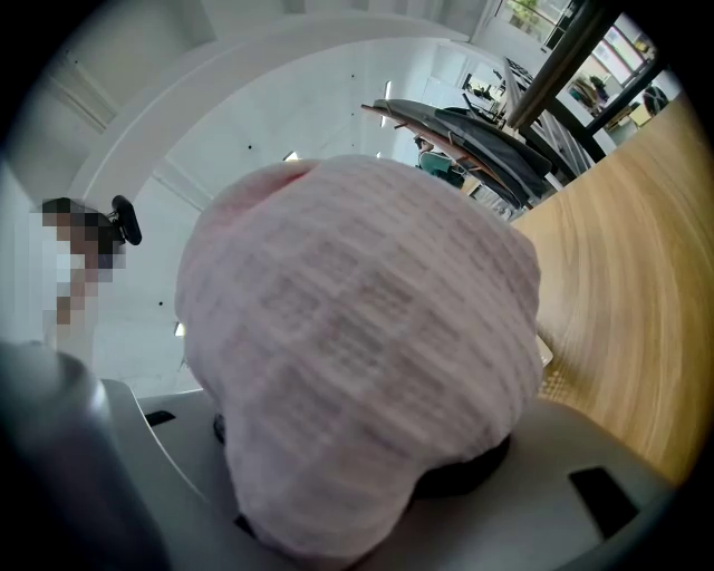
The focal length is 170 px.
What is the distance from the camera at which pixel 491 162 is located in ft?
2.106

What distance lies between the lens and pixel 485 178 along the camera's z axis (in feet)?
2.443

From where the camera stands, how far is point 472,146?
64.4 cm

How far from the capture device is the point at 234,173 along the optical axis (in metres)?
1.801

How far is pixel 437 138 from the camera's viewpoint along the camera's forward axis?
70.5cm

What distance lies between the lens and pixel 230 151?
155.2 centimetres

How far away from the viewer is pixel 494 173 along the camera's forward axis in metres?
0.665

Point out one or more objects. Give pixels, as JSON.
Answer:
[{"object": "pink cloth", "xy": [358, 345]}]
